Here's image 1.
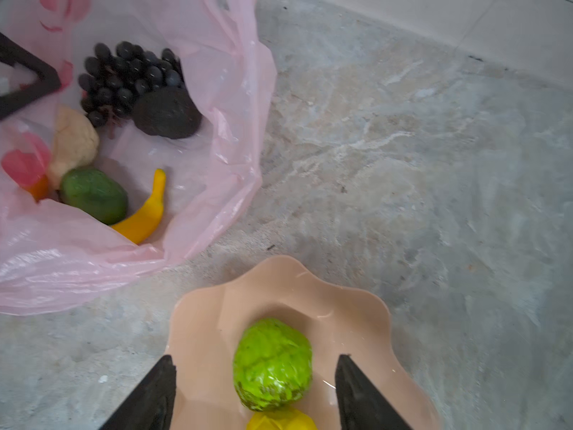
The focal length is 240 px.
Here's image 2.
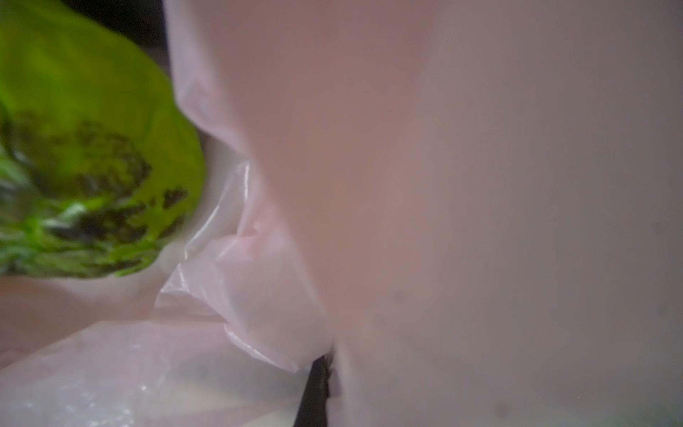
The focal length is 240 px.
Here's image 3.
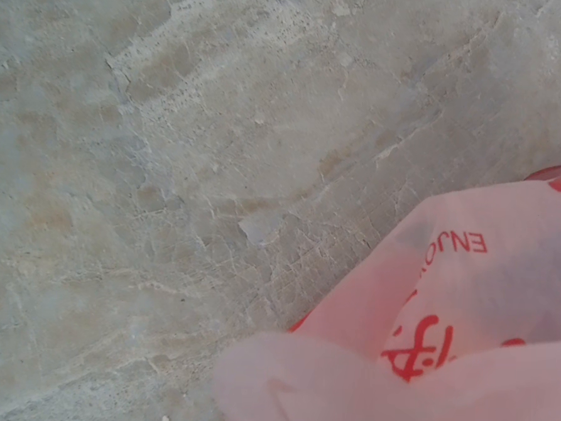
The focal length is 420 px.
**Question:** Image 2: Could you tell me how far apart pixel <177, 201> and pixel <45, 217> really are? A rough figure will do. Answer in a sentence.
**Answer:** Pixel <177, 201> and pixel <45, 217> are 1 inch apart.

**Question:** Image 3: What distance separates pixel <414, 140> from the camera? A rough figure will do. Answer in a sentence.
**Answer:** The distance from the camera to pixel <414, 140> comes out to 8 inches.

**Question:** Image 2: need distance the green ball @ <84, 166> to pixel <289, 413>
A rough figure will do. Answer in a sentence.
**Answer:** The vector from the green ball @ <84, 166> to pixel <289, 413> has a length of 4 inches.

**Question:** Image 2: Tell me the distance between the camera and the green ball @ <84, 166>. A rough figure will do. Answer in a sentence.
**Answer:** The distance from the camera to the green ball @ <84, 166> is 2 inches.

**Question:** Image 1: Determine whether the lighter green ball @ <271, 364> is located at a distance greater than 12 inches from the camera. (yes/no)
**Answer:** no

